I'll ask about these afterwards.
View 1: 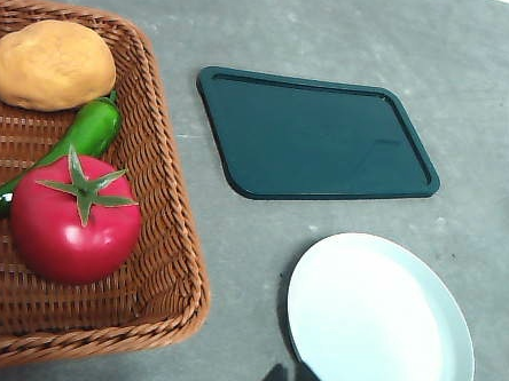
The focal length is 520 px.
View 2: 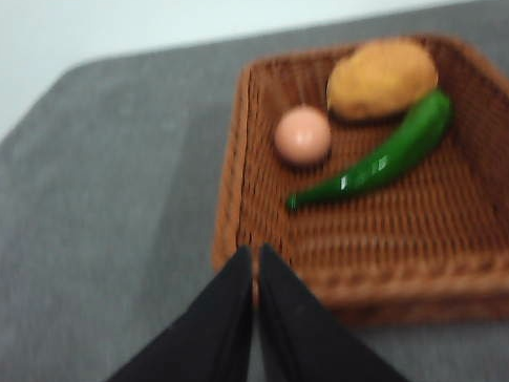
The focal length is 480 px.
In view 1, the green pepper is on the left.
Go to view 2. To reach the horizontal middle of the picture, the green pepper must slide left.
